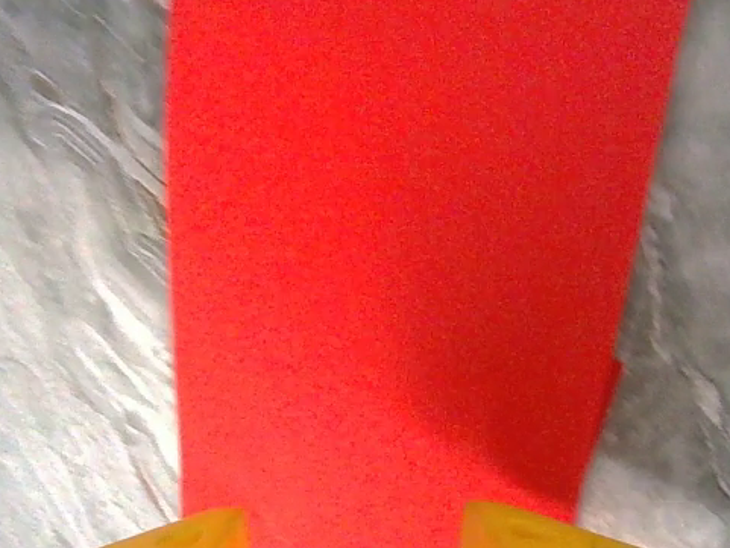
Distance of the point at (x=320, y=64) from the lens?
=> 120 millimetres
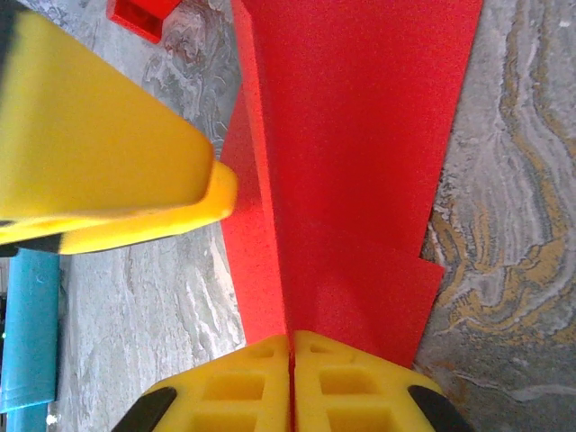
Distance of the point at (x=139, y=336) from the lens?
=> 187 millimetres
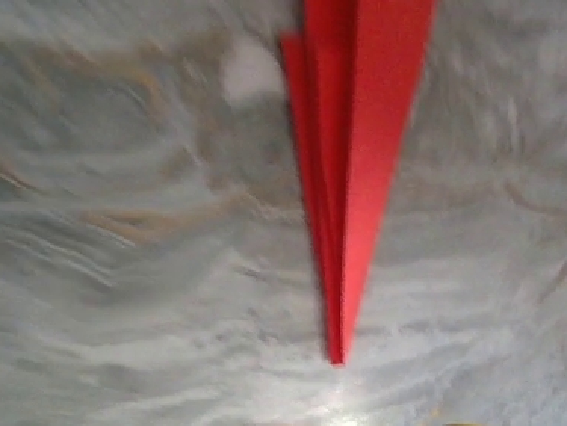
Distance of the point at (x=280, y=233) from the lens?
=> 171 millimetres
